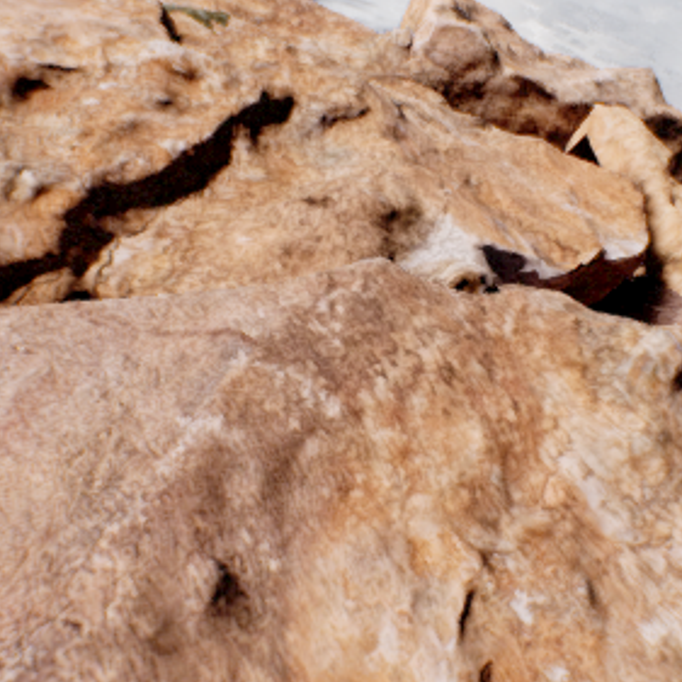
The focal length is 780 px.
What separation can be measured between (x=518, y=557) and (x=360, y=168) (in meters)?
20.4

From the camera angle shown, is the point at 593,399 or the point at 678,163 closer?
the point at 593,399

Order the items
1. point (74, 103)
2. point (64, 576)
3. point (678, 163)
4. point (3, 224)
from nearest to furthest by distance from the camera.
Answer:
point (64, 576)
point (3, 224)
point (74, 103)
point (678, 163)

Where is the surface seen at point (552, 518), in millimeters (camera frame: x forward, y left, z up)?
(22719, -6283, -5158)

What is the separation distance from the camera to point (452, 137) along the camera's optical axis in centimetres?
4717

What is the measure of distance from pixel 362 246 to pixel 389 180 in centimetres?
454

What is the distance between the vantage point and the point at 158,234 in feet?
99.7

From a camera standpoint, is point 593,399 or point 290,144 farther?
point 290,144

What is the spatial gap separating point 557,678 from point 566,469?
6.98 m

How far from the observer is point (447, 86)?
195ft

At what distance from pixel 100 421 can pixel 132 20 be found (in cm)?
2890

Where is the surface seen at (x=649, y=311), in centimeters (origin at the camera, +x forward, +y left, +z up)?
(4737, -1951, 191)

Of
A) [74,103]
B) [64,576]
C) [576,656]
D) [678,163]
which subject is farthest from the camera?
[678,163]

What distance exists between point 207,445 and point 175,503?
5.78ft

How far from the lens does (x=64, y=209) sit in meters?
28.2

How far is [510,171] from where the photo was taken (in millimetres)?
46034

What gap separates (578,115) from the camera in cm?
6076

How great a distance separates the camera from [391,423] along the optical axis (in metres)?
22.4

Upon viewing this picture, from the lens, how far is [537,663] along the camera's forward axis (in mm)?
18847

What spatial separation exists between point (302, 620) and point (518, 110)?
5129 cm

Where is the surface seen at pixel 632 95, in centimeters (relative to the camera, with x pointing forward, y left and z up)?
(6390, -2520, 2121)

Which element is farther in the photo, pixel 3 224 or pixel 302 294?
pixel 3 224

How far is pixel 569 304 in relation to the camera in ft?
103
